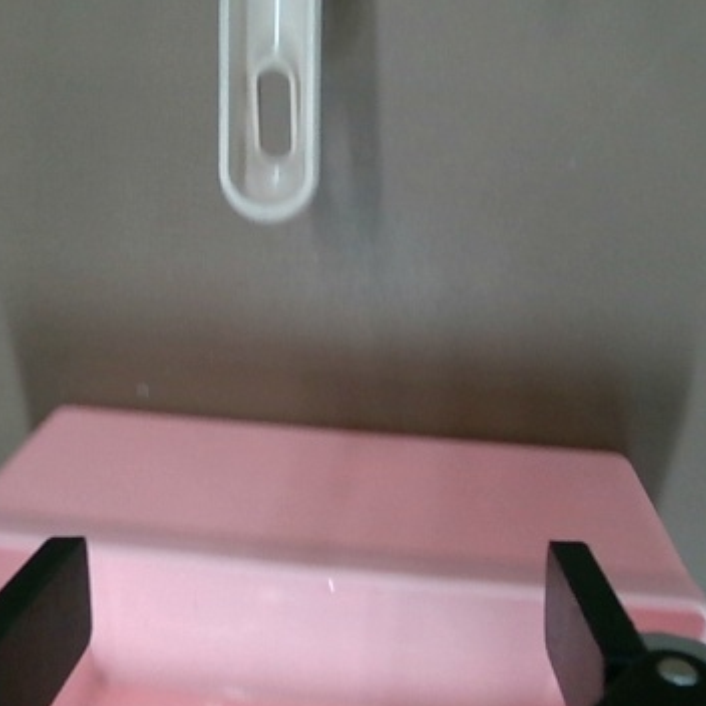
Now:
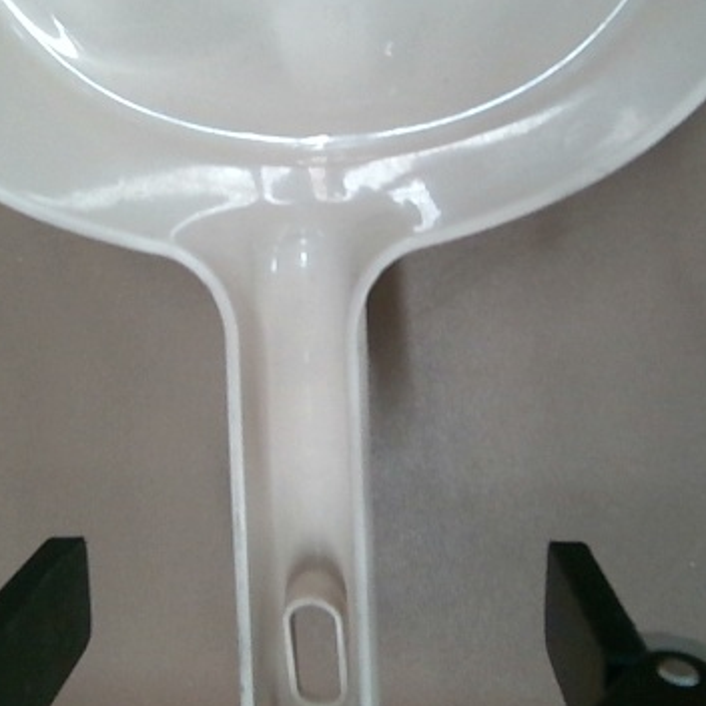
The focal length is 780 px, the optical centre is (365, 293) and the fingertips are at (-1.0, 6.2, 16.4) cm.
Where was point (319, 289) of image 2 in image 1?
out of view
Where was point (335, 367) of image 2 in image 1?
out of view
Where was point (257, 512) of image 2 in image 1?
[238, 0]
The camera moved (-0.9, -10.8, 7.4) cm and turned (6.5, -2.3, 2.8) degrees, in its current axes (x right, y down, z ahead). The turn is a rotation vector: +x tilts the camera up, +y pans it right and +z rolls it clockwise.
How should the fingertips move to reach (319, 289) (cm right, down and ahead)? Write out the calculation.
In image 1: out of view, so can't triangulate
Depth ≈ 18.0 cm
Right of the camera = (x − centre x) × depth / focal length = (319 − 365) × 18.0 / 780 = -1.1 cm
Down from the camera = (y − centre y) × depth / focal length = (289 − 293) × 18.0 / 780 = -0.1 cm
From the fingertips = (right, down, depth) − fingertips = (-1.1, -0.1, 18.0) − (-1.0, 6.2, 16.4) = (-0.1, -6.3, 1.6) cm
Would closing now pinch that exact spot? no
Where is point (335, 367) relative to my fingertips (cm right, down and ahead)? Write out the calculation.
In image 1: out of view, so can't triangulate
Depth ≈ 17.6 cm
Right of the camera = (x − centre x) × depth / focal length = (335 − 365) × 17.6 / 780 = -0.7 cm
Down from the camera = (y − centre y) × depth / focal length = (367 − 293) × 17.6 / 780 = 1.7 cm
From the fingertips = (right, down, depth) − fingertips = (-0.7, 1.7, 17.6) − (-1.0, 6.2, 16.4) = (0.3, -4.5, 1.2) cm
Would closing now pinch that exact spot? no
